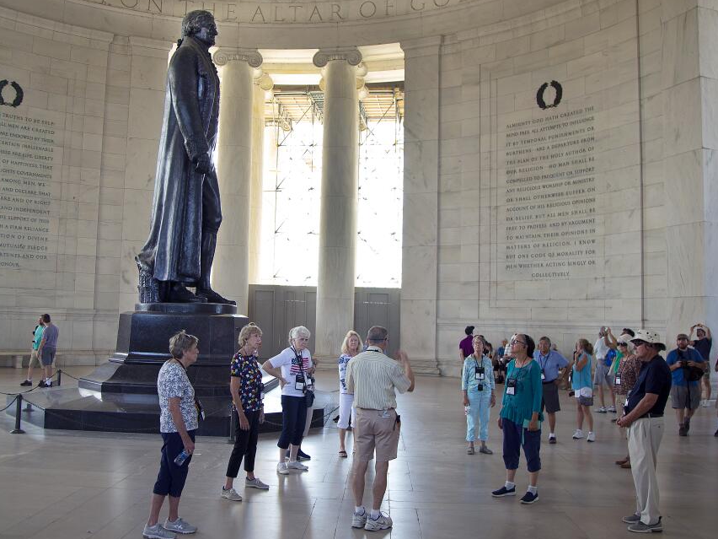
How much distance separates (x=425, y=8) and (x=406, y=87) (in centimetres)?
220

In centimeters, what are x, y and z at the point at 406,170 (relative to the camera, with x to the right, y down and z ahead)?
(130, -270, 1941)

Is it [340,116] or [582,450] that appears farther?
[340,116]

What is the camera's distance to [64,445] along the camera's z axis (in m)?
7.66

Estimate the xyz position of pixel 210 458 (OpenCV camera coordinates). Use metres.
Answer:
(-1.55, 1.96, 7.34)

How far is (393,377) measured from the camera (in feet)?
17.7

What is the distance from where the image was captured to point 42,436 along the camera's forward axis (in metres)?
8.15

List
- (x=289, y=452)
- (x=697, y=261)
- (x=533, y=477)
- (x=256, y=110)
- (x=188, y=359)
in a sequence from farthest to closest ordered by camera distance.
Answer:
(x=256, y=110) > (x=697, y=261) > (x=289, y=452) > (x=533, y=477) > (x=188, y=359)

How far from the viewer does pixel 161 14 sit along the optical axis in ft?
64.4

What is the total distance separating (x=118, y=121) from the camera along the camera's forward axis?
19195mm

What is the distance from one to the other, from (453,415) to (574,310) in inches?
245

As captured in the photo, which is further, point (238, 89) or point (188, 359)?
point (238, 89)

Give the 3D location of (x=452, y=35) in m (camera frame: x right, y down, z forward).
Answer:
(2.53, -6.30, 19.12)

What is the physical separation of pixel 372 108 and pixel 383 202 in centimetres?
403

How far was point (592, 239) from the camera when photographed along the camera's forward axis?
16.2 metres

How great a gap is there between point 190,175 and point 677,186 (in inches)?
395

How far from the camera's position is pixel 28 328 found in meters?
17.8

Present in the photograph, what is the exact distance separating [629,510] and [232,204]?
15.2 m

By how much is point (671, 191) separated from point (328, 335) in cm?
953

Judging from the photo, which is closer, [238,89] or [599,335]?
[599,335]

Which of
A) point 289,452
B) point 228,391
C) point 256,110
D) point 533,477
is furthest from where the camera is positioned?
point 256,110

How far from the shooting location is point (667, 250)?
14.5m

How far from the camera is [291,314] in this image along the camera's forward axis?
24788mm
